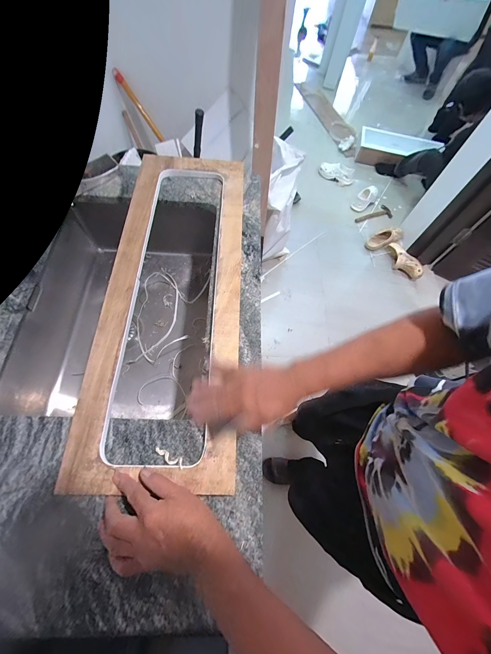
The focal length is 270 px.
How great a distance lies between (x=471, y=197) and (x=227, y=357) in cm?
161.6

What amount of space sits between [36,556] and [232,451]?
274 millimetres

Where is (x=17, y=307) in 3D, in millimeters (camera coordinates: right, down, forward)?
(-412, -36, 481)

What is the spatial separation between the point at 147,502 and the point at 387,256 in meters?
1.782

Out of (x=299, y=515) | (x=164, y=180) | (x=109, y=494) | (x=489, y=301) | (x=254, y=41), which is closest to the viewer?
(x=489, y=301)

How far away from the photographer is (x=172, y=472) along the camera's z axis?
14.76 inches

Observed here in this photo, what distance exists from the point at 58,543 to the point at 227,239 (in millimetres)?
541

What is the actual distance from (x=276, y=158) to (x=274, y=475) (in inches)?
55.50

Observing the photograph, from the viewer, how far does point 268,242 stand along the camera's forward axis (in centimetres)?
141.9

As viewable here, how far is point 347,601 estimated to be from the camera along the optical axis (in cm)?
104.3

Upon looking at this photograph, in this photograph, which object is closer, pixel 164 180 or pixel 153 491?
pixel 153 491

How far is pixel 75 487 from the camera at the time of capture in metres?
0.360

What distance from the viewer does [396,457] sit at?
1.102 feet

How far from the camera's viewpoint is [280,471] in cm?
110.6

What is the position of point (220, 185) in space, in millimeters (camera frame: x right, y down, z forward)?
(-60, -334, 627)

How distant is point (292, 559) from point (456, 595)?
1.222 m

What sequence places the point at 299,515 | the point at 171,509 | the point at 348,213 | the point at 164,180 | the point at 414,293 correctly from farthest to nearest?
the point at 348,213
the point at 414,293
the point at 299,515
the point at 164,180
the point at 171,509

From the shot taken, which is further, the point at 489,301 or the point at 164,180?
the point at 164,180

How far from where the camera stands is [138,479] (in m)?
0.364

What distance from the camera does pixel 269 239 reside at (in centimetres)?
140.3

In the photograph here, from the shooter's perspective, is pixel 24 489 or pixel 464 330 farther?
pixel 24 489

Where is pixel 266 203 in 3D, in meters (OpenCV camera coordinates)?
(0.095, -0.566, 1.222)

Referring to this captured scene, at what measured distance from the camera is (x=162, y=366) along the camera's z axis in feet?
2.183
